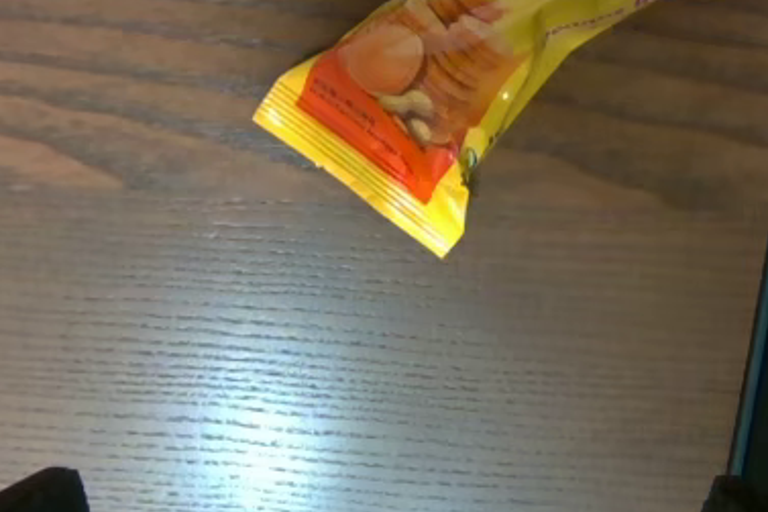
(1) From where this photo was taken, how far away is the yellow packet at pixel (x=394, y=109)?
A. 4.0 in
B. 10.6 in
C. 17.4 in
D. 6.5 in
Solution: D.
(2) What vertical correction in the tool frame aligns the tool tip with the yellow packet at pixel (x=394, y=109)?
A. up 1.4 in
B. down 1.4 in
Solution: A.
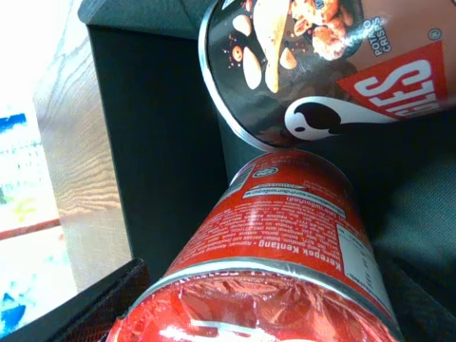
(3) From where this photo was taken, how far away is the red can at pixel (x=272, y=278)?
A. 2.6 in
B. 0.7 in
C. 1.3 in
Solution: A.
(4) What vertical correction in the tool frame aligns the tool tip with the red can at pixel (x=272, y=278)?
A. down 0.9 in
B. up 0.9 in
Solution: B.
